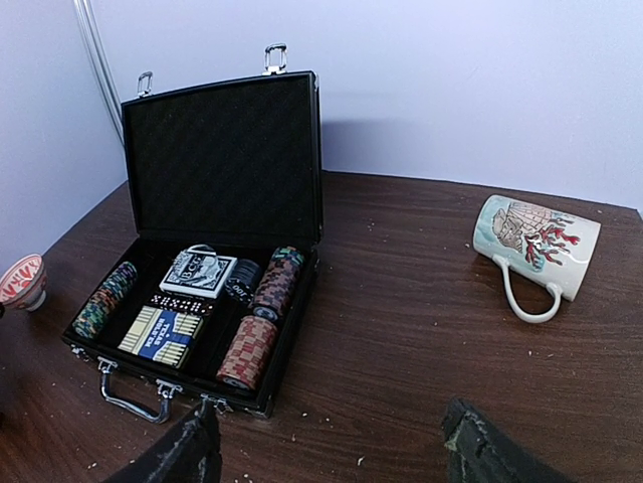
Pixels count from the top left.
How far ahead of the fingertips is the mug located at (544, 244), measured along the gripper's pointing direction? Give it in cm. 21.9
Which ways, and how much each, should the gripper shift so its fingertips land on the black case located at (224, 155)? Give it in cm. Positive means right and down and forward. (-13.3, -1.9, 35.9)
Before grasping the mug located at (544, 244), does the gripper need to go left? Nope.
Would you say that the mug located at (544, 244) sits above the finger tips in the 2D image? Yep.
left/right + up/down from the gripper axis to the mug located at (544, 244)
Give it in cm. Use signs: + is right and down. (22.6, 4.1)
